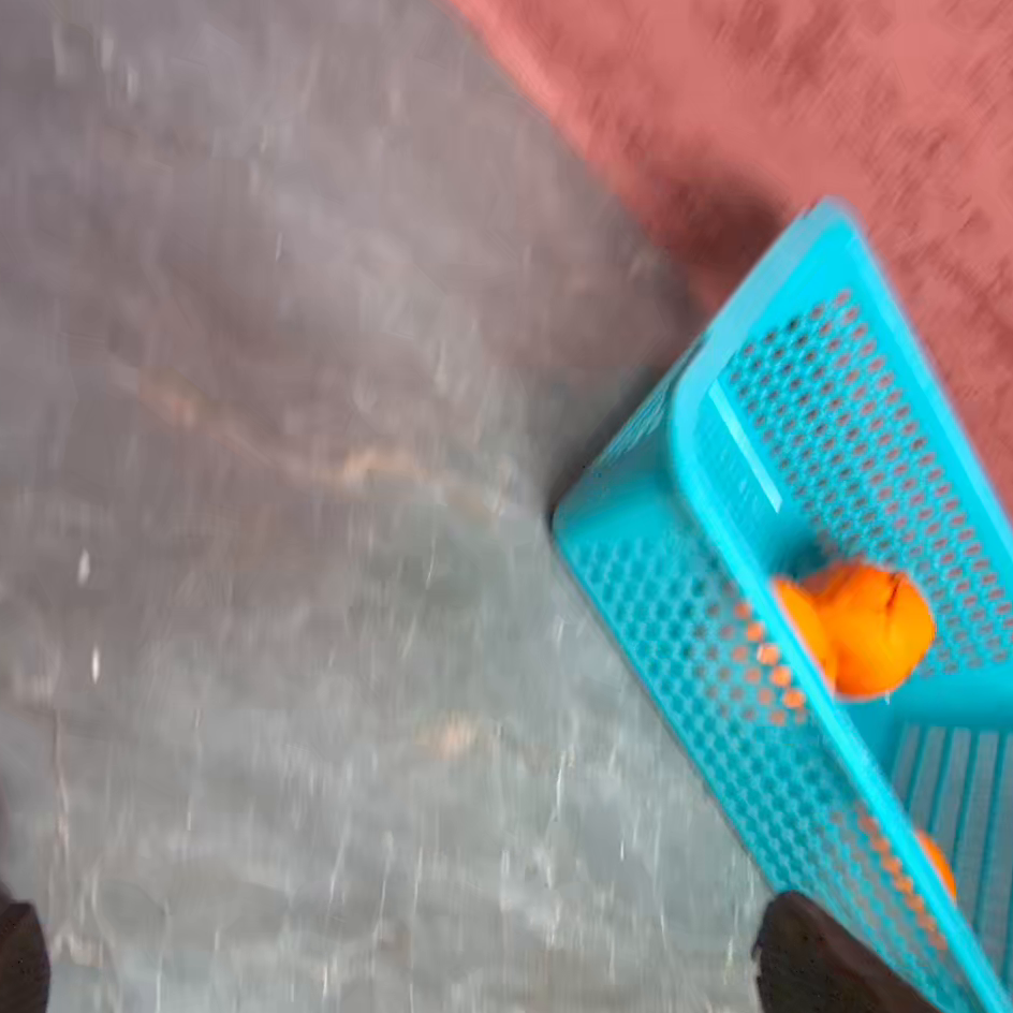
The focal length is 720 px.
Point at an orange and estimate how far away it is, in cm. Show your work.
Pixel: (867, 602)
Edges: (830, 639), (929, 607)
Size in the image = sqrt((929 - 830)^2 + (639 - 607)^2) = 104 px
True size ≈ 5.7 cm
Distance from the camera = focal length * true size / size in the image = 720 * 5.7 / 104 = 39.5 cm
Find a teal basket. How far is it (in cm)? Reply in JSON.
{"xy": [795, 455], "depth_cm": 47.2}
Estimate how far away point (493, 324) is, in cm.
37.2
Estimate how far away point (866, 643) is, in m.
0.41
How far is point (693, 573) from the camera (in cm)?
28.8
